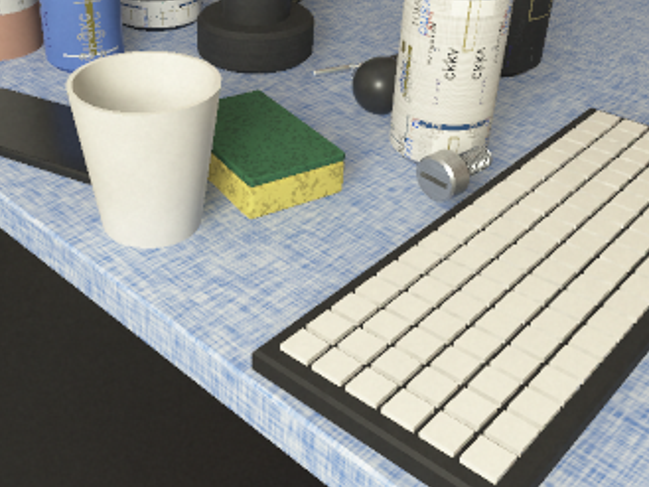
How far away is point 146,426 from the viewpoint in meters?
1.579

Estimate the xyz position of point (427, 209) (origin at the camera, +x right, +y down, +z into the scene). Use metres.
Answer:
(0.062, -0.021, 0.539)

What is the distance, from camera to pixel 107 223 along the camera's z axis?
486 millimetres

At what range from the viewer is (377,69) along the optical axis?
2.018 feet

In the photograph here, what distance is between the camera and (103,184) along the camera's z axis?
463 mm

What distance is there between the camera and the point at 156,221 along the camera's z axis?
47.5cm

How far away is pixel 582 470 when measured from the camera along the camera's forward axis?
380 millimetres

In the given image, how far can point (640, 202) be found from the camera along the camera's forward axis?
0.527 m

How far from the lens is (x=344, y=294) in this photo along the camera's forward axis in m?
0.442

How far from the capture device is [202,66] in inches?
19.00

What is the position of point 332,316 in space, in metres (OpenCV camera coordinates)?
(0.003, 0.035, 0.423)

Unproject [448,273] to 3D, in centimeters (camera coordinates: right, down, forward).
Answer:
(6.3, 1.5, 45.8)

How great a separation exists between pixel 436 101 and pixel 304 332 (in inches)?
8.15
